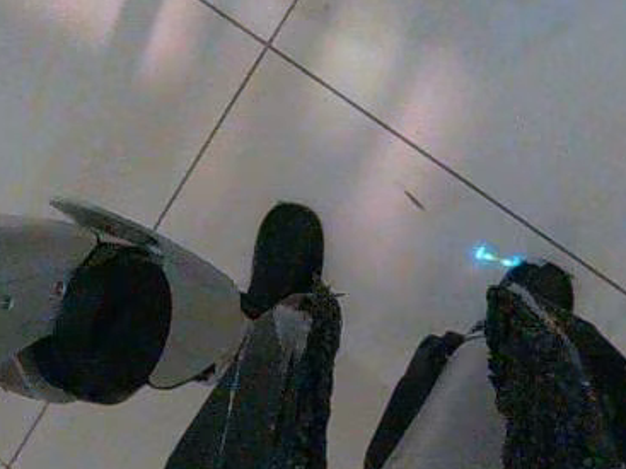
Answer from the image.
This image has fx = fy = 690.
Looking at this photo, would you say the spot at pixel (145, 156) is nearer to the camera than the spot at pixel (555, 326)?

no

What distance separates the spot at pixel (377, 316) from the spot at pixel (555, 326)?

They're about 0.583 m apart.

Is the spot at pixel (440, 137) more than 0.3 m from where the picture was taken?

yes

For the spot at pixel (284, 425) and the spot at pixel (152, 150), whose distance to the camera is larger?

The spot at pixel (152, 150) sits farther back.

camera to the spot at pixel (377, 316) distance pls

It's 0.671 m away.

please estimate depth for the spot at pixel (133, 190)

0.757 m or so.

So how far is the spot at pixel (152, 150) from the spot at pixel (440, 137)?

0.310 m or so.

